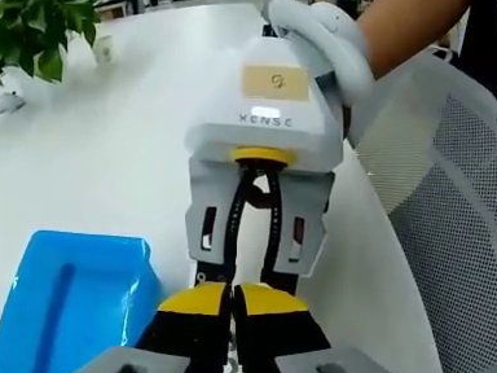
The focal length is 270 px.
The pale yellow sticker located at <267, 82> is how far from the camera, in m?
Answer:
0.099
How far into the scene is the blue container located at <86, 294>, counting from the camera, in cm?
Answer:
20.6
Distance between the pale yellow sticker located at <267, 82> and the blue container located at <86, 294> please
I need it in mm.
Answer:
239
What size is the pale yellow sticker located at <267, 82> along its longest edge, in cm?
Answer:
2.5
